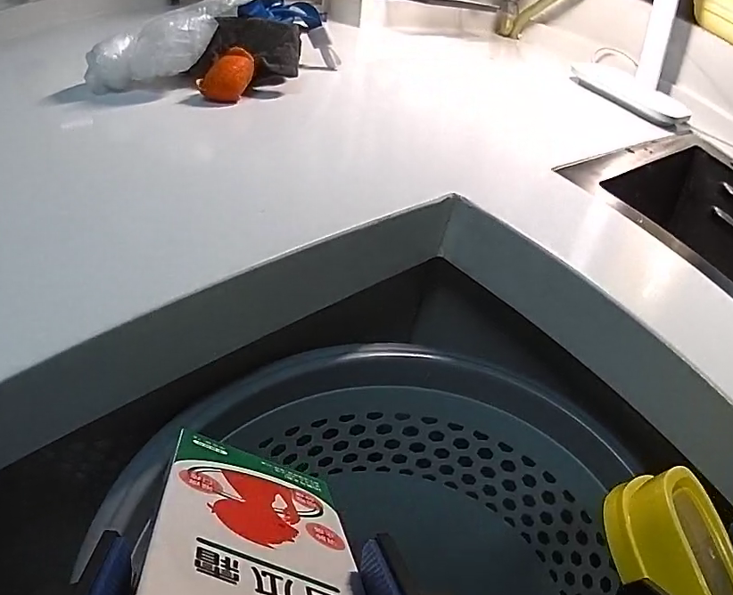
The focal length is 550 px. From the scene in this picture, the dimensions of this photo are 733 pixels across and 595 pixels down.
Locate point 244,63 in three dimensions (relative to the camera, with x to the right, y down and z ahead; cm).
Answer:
(-6.8, -14.9, 31.5)

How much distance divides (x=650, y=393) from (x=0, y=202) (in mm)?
299

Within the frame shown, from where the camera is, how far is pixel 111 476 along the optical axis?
196mm

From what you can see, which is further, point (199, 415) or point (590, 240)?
point (590, 240)

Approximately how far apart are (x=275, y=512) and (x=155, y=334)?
0.256 feet

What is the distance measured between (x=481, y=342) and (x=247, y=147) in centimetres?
16.5

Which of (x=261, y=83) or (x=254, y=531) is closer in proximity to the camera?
(x=254, y=531)

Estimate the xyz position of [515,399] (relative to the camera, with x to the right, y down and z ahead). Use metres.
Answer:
(0.075, 0.047, 0.261)

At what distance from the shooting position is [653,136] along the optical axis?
1.584ft

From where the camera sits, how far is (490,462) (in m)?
0.29

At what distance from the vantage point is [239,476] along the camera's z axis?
0.432 ft

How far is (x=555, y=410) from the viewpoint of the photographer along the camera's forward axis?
0.832 ft

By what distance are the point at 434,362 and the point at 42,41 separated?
0.54 m

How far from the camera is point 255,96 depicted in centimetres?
33.4

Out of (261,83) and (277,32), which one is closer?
(277,32)

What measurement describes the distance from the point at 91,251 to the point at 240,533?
0.416ft

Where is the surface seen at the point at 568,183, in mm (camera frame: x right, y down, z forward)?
(122, -71, 308)

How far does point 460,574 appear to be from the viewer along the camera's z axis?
32.5 centimetres

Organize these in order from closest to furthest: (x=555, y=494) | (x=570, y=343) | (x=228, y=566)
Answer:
(x=228, y=566)
(x=570, y=343)
(x=555, y=494)

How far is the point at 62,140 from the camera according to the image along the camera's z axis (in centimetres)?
25.9

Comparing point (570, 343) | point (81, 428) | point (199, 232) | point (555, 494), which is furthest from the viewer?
point (555, 494)

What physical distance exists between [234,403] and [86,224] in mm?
96

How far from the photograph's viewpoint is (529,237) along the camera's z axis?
243mm
